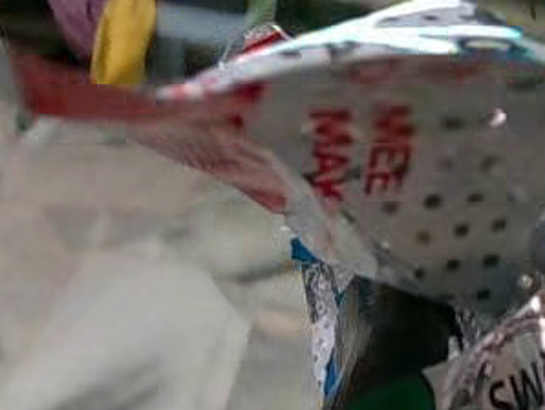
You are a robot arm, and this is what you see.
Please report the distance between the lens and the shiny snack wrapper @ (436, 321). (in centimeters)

6.2 cm

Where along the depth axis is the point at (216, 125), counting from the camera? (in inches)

2.6 in

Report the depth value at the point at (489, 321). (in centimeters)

6.1 cm

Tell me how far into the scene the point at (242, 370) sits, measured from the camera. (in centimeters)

119.2 cm

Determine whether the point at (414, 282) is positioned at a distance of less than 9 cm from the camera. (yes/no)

Yes

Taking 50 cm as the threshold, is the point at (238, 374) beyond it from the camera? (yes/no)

Yes

